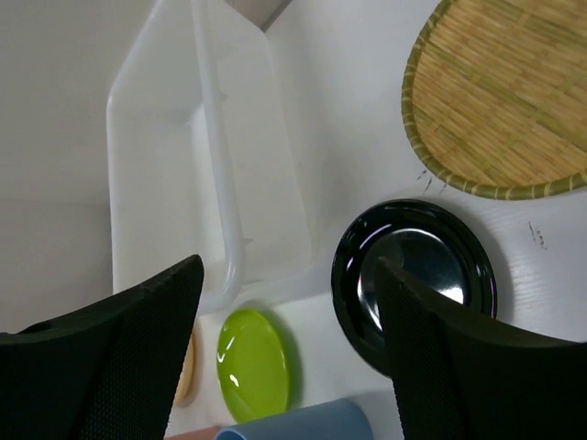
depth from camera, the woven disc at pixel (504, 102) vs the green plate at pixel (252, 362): closer
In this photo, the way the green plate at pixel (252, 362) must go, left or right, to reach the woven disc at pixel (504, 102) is right.
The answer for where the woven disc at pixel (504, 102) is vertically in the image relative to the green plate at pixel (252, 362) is up.
